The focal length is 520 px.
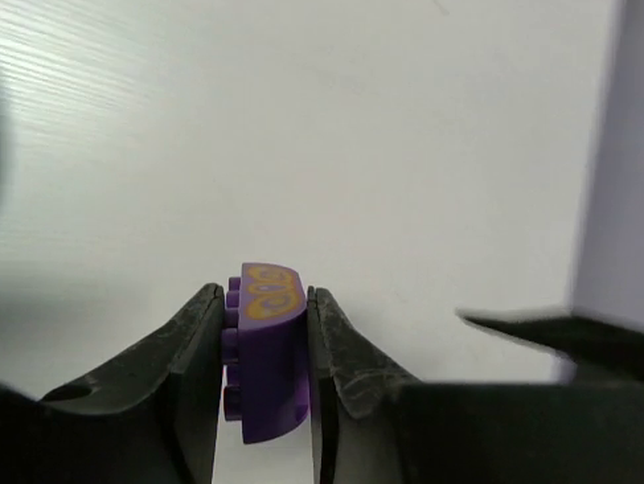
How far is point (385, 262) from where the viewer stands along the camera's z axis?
490mm

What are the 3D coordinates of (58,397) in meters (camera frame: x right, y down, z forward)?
(-0.037, 0.022, 0.071)

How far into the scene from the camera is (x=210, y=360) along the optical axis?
110 millimetres

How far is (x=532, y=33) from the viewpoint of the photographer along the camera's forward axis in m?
0.612

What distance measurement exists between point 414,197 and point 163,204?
262 millimetres

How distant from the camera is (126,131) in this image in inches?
11.97

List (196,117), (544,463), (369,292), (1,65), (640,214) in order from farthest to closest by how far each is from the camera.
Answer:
(640,214) → (369,292) → (196,117) → (1,65) → (544,463)

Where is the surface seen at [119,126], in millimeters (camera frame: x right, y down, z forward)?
(-120, -69, 301)

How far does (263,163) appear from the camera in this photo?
377 millimetres

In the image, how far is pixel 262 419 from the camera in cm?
13.1

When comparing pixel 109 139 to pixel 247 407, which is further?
pixel 109 139

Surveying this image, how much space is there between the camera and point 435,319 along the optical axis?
56.0cm

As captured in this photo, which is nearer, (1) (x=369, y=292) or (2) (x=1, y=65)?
(2) (x=1, y=65)

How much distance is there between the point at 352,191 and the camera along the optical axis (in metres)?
0.446

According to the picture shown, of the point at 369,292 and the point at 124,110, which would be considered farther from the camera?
the point at 369,292

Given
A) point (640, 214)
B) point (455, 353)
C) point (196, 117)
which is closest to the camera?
point (196, 117)

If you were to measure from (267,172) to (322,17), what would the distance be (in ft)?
0.417

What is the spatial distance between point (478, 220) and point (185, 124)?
1.216 ft

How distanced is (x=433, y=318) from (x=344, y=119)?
0.799ft

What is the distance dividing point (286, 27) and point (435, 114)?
194 millimetres

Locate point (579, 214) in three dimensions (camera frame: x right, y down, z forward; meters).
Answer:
(0.376, -0.040, 0.780)

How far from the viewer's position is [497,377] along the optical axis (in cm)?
67.9

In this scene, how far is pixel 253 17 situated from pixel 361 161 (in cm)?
15.2
